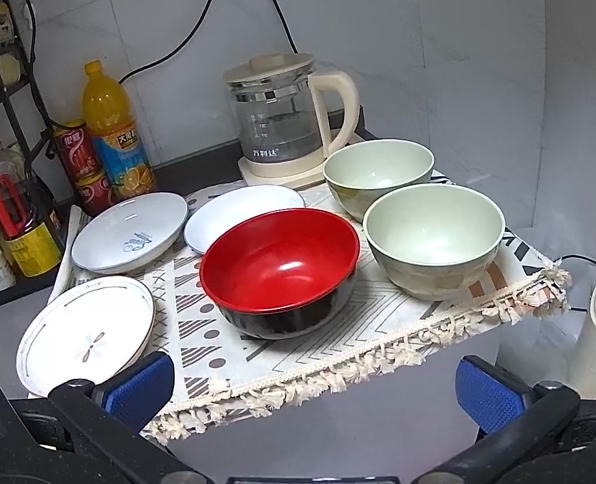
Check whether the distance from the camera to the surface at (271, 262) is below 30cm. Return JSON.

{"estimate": false}

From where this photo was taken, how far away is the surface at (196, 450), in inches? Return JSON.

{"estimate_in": 19.9}

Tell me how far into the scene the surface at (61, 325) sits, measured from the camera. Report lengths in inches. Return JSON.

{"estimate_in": 20.8}

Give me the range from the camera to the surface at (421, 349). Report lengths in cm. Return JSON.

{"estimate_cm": 46.8}

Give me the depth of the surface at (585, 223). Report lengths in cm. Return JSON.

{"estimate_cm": 102.8}

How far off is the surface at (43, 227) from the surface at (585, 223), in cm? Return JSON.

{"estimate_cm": 127.4}

